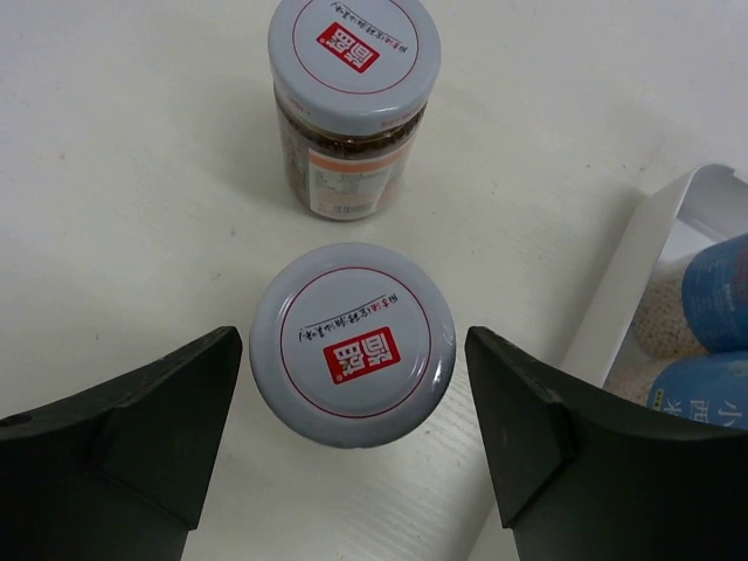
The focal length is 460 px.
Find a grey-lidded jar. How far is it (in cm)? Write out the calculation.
Location: (352, 338)
Opposite edges: (249, 345), (455, 345)
Apparent size = 455 - 249 = 206 px
Actual size: about 6.1 cm
Distance from the camera = focal length * actual size / apparent size = 460 * 6.1 / 206 = 13.6 cm
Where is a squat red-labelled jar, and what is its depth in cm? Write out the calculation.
Location: (354, 63)
Opposite edges: (278, 109), (423, 109)
Apparent size = 423 - 278 = 145 px
Actual size: about 5.4 cm
Distance from the camera = focal length * actual size / apparent size = 460 * 5.4 / 145 = 17.1 cm
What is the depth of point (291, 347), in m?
0.132
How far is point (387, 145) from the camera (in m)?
0.175
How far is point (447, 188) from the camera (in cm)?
25.4
